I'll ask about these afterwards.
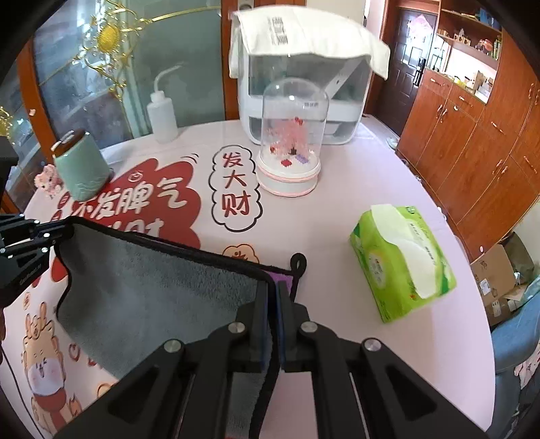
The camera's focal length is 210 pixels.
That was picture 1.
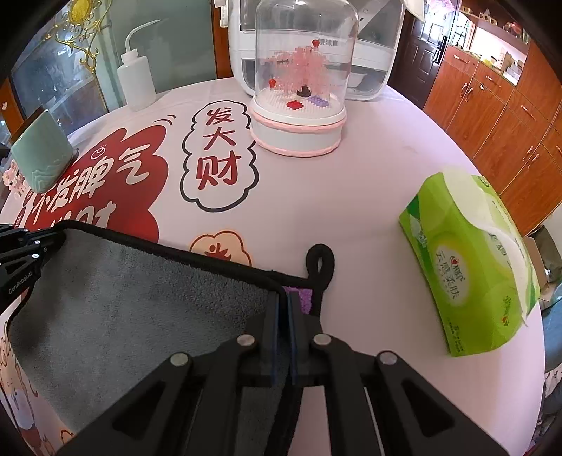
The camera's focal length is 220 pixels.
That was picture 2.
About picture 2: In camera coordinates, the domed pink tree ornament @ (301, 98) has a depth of 17.9 centimeters.
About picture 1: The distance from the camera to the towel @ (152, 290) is 15.4 centimeters.
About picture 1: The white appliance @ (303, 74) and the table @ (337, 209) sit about 25.7 centimeters from each other.
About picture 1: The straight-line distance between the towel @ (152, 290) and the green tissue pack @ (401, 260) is 24.7 centimeters.
